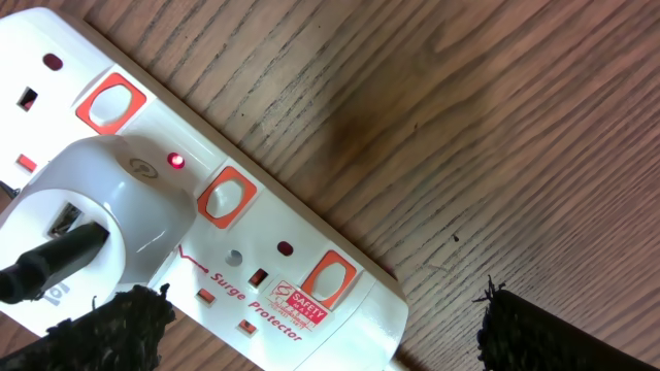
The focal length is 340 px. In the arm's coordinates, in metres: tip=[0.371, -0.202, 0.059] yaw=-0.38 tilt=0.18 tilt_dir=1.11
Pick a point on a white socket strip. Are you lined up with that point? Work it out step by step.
White socket strip: pixel (275, 283)
Spot straight below the gripper: (325, 238)
Error right in the picture ≈ -0.021 m
Error up in the picture ≈ -0.018 m
Picture right, in the arm's axes = (cos(yaw), sin(yaw)) = (cos(-0.38), sin(-0.38)) = (0.929, -0.371)
Picture up, in the arm's axes = (-sin(yaw), cos(yaw)) = (0.371, 0.929)
Move = error right · picture right + error up · picture up = -0.021 · (0.929, -0.371) + (-0.018) · (0.371, 0.929) = (-0.026, -0.009) m
New position = tip + move = (0.371, -0.202) + (-0.026, -0.009) = (0.345, -0.211) m
Distance to move = √((-0.026)² + (-0.009)²) = 0.028 m
Lined up (within 0.02 m)? 0.028 ≥ 0.02, so no
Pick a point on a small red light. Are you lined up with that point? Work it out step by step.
Small red light: pixel (175, 159)
Spot straight below the gripper: (325, 238)
Error right in the picture ≈ -0.059 m
Error up in the picture ≈ 0.034 m
Picture right, in the arm's axes = (cos(yaw), sin(yaw)) = (cos(-0.38), sin(-0.38)) = (0.929, -0.371)
Picture up, in the arm's axes = (-sin(yaw), cos(yaw)) = (0.371, 0.929)
Move = error right · picture right + error up · picture up = -0.059 · (0.929, -0.371) + 0.034 · (0.371, 0.929) = (-0.042, 0.053) m
New position = tip + move = (0.371, -0.202) + (-0.042, 0.053) = (0.329, -0.149) m
Distance to move = √((-0.042)² + 0.053²) = 0.068 m
Lined up (within 0.02 m)? 0.068 ≥ 0.02, so no
